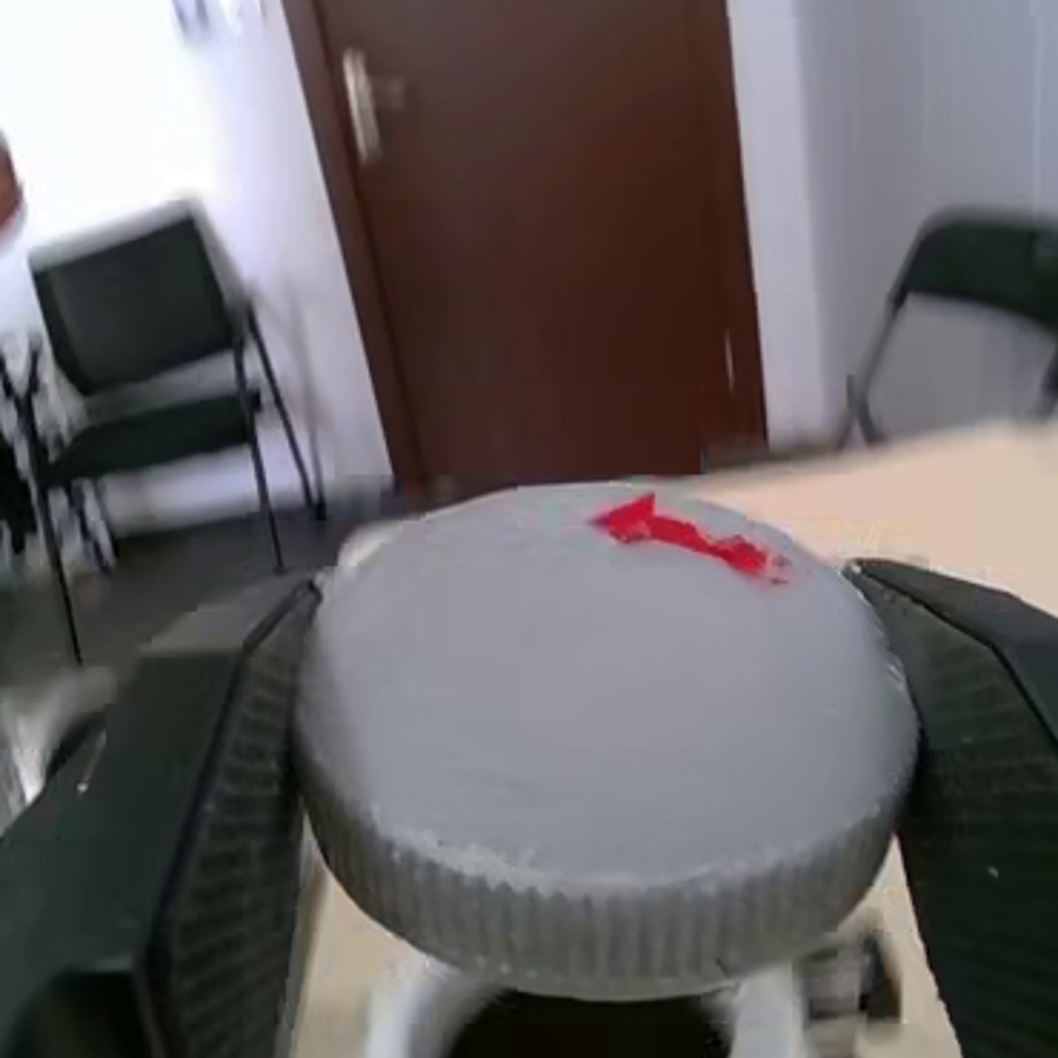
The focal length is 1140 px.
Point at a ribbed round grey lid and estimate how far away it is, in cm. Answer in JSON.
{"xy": [610, 733], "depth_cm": 8.2}
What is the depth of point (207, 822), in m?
0.065
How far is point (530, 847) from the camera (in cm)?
7.3
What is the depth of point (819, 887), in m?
0.075
